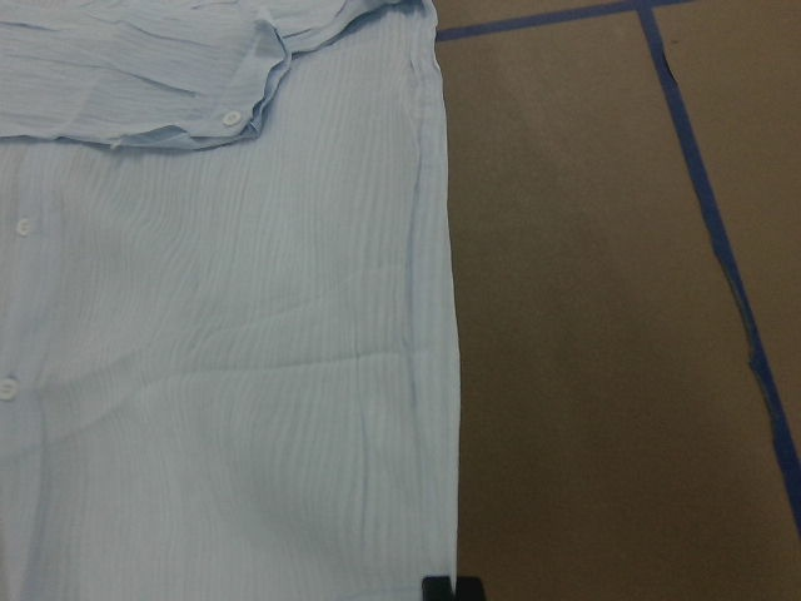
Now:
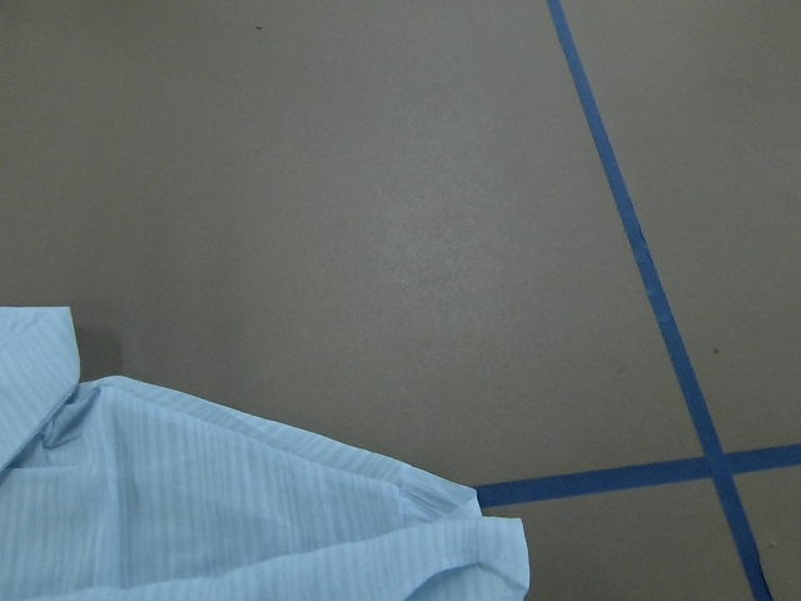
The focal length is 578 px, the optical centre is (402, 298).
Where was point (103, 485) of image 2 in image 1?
[240, 37]
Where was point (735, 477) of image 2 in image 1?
[654, 8]
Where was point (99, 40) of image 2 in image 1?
out of view
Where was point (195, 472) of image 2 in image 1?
[292, 27]
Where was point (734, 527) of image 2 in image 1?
[648, 35]
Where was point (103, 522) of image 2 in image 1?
[241, 53]
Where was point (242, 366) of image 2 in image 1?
out of view
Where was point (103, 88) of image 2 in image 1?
out of view
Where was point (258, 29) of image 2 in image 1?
out of view
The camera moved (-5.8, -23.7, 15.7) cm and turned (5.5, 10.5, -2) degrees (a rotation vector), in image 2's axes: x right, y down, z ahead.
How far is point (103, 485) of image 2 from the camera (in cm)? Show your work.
Same point in image 1: (240, 37)
Lens distortion: small
Without the rotation = (240, 37) rotated by (-5.5, -10.5, 2) degrees = (136, 79)
Disparity in y = 79 - 485 = -406 px
Pixels from centre = 79 - 298 = -219 px
Depth = (focal length · move down - pixels from centre · move ahead) / disparity = (578 · (-23.7) - (-219) · 15.7) / (-406) = (-13698.6 - (-3438.3)) / (-406) = -10260.3 / (-406) = 25.3 cm
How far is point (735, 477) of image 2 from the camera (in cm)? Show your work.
Same point in image 1: (654, 8)
Lens distortion: small
Without the rotation = (654, 8) rotated by (-5.5, -10.5, 2) degrees = (537, 95)
Disparity in y = 95 - 477 = -382 px
Pixels from centre = 95 - 298 = -203 px
Depth = (focal length · move down - pixels from centre · move ahead) / disparity = (578 · (-23.7) - (-203) · 15.7) / (-382) = (-13698.6 - (-3187.1)) / (-382) = -10511.5 / (-382) = 27.5 cm
